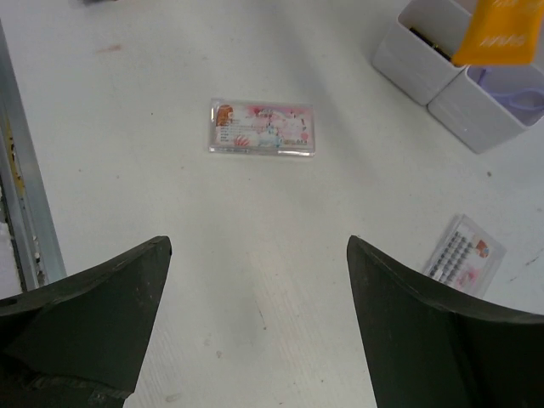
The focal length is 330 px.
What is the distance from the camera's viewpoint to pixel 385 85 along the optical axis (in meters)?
0.425

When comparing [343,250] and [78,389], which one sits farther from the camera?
[343,250]

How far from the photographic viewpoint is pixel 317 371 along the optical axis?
1.032 ft

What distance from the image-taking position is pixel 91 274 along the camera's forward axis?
99 millimetres

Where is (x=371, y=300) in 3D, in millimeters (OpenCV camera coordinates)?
(35, 32, 116)

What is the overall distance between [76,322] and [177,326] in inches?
9.70

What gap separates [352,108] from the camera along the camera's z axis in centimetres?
40.8

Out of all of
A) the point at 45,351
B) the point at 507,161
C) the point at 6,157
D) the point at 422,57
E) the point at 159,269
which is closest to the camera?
the point at 45,351

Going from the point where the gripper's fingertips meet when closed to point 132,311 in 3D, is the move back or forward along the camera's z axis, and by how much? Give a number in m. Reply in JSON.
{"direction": "back", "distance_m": 0.038}

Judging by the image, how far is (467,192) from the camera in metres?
0.396

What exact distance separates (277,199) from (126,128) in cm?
18.1

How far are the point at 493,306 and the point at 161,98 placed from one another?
0.378 meters

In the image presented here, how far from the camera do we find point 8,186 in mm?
328

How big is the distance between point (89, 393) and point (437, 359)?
0.087m

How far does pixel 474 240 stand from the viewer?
378mm

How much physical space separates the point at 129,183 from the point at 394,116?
32.1 centimetres

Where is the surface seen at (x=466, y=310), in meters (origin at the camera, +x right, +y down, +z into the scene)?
(0.042, 0.022, 0.071)

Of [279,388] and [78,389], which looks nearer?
[78,389]

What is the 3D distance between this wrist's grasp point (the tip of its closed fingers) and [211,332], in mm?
197

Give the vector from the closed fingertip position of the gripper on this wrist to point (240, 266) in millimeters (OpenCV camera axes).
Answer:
(-25, 41, 184)

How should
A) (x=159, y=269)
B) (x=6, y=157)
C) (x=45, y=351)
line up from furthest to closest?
(x=6, y=157) > (x=159, y=269) > (x=45, y=351)

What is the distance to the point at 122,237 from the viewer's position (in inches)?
12.82

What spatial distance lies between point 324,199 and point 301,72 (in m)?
0.167

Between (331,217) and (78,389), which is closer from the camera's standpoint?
(78,389)

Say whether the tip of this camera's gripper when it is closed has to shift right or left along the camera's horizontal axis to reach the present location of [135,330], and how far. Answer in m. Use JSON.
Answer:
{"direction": "left", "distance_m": 0.041}

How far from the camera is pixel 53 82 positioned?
36.4cm

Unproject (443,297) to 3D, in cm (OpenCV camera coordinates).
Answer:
(4.2, 2.2, 8.2)
